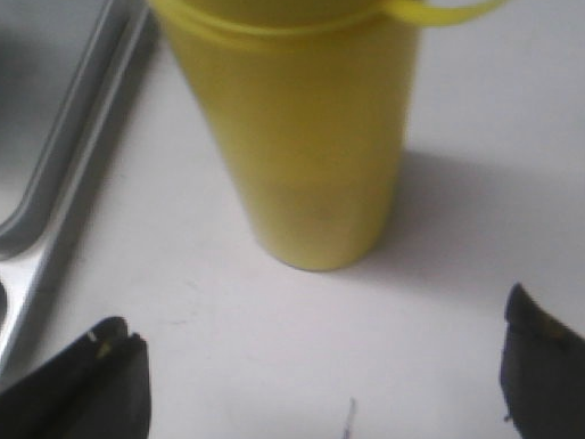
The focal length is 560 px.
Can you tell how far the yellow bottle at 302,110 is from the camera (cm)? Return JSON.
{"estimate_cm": 11.8}

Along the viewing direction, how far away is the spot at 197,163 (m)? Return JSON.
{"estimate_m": 0.254}

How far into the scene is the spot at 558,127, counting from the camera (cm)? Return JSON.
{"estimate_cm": 25.1}

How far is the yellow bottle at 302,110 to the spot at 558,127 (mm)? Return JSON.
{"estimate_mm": 179}

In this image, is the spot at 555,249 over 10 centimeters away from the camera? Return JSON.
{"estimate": true}

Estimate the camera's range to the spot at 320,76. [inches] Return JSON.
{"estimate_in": 4.2}

